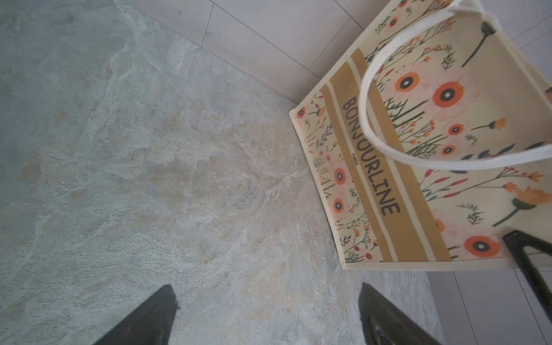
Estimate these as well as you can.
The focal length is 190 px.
Give me the range from the camera to pixel <288, 271>. 0.327 m
How far is pixel <185, 11> from where the picture was taken? 0.359 m
what depth is pixel <66, 11> at 0.278 m
Estimate the distance that separates pixel <120, 97> and pixel <185, 11>. 0.210 m
Give me the range from the camera to pixel <50, 276>. 0.187 m
In this image, which is closer: pixel <384, 305> or pixel <350, 155>? Pixel <384, 305>
0.2 m: is pixel <120, 97> farther than that from the camera? Return a boolean. True
